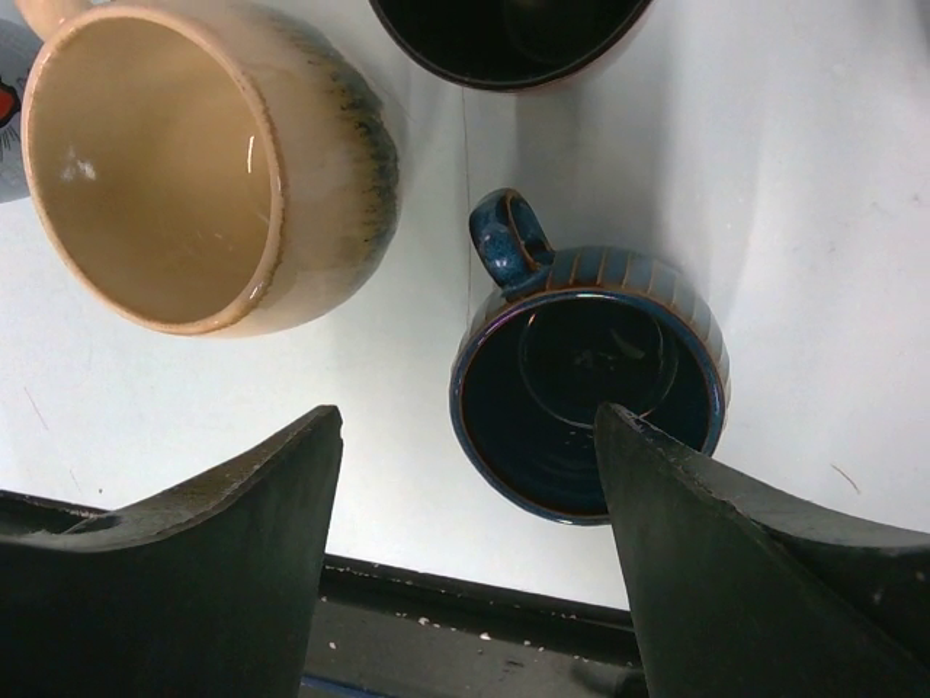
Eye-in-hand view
Measuring distance in pixels from the image's bottom edge, which of the blue striped mug @ <583, 327> or the black mug @ <531, 37> is closer?
[1] the blue striped mug [2] the black mug
[1]
If a gradient fades the image to black at its bottom edge, which of the blue striped mug @ <583, 327> or the black mug @ <531, 37> would be dimmed more?
[1] the black mug [2] the blue striped mug
[2]
